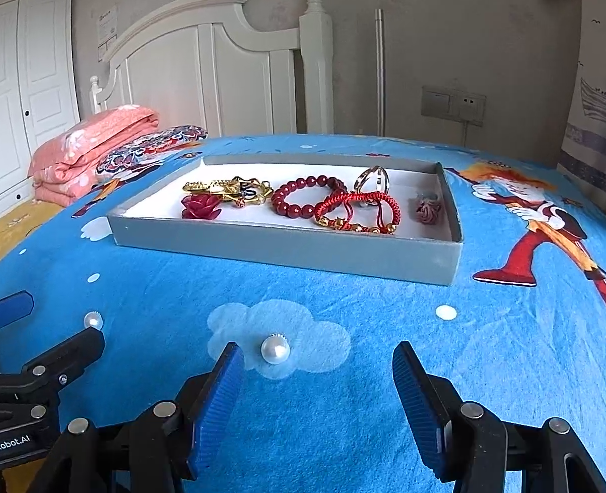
If I'm looking through this camera, how far away is pixel 337,129?
A: 76.9 inches
B: 36.1 inches
C: 16.9 inches
D: 163.8 inches
B
Which sits further from the lens, pixel 154,396 or pixel 107,54?
A: pixel 107,54
B: pixel 154,396
A
What's the depth of pixel 412,258 in this frame?
A: 7.0 inches
B: 20.6 inches
C: 12.0 inches
D: 35.5 inches
A
Looking at this photo, what's the depth of pixel 196,18?
A: 34.7 inches
B: 8.0 inches
C: 16.7 inches
D: 72.4 inches
A
Not the pixel distance, the real one: how far is pixel 412,258 from pixel 154,396?
A: 6.4 inches
B: 3.7 inches
A
